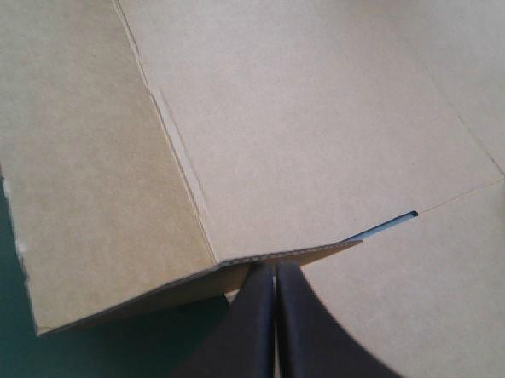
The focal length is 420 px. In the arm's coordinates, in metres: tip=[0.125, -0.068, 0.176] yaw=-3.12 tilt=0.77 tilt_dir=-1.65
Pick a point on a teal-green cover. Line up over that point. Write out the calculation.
Teal-green cover: at (86, 366)
Going straight down, the gripper lands at: (254, 326)
Gap right in the picture ≈ -0.081 m
Gap up in the picture ≈ -0.016 m
Picture right, in the arm's axes = (cos(yaw), sin(yaw)) = (cos(-3.12), sin(-3.12)) = (-1.000, -0.022)
Picture up, in the arm's axes = (-sin(yaw), cos(yaw)) = (0.022, -1.000)
Move = gap right × picture right + gap up × picture up = -0.081 × (-1.000, -0.022) + (-0.016) × (0.022, -1.000) = (0.081, 0.018) m
Goal = tip + move = (0.125, -0.068) + (0.081, 0.018) = (0.206, -0.050) m
Length of the move = √(0.081² + 0.018²) = 0.083 m
Lined up already (within 0.02 m)? 0.083 ≥ 0.02, so no
